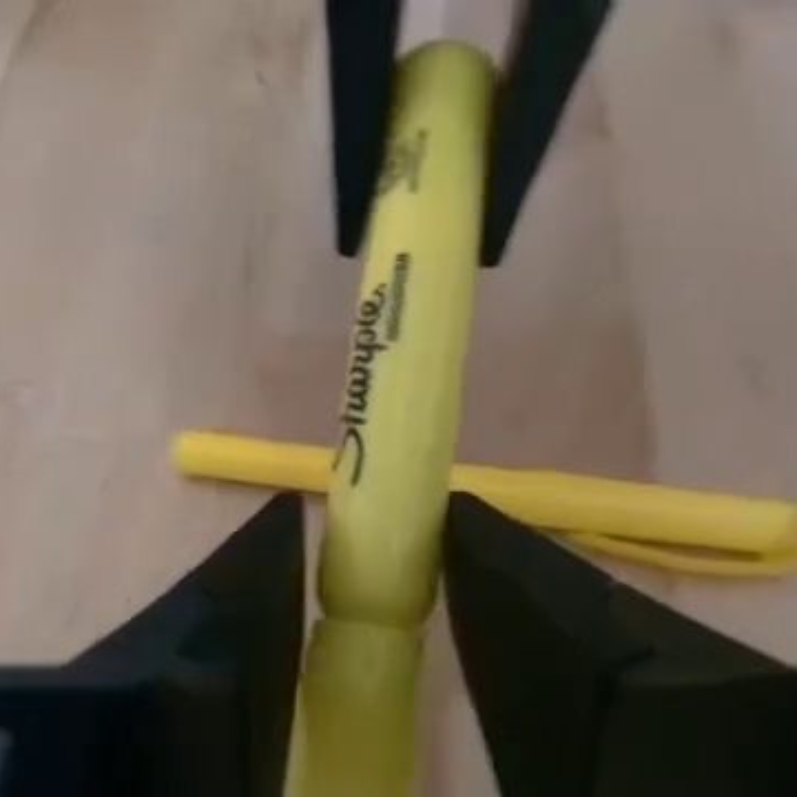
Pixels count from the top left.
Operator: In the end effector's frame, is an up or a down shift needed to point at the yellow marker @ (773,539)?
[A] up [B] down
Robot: [B]
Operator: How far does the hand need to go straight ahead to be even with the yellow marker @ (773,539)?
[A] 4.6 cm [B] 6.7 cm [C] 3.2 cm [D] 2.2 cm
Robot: [C]
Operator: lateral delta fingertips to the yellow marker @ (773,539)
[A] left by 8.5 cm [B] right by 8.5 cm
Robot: [B]
